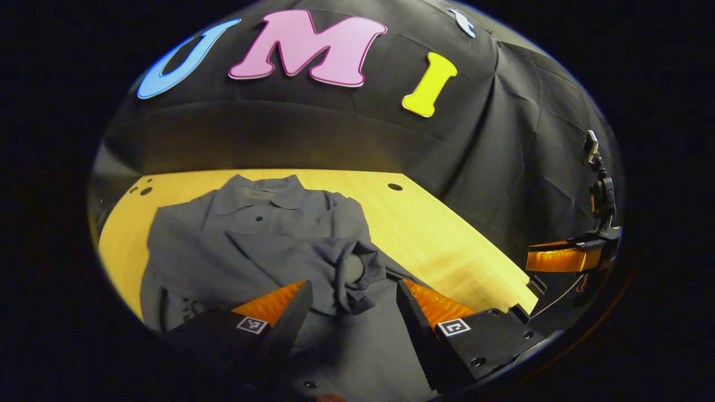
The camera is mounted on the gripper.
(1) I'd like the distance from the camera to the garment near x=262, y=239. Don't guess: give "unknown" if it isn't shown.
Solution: 25.4 cm
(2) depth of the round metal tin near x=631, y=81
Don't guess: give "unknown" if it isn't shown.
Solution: unknown
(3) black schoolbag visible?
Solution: no
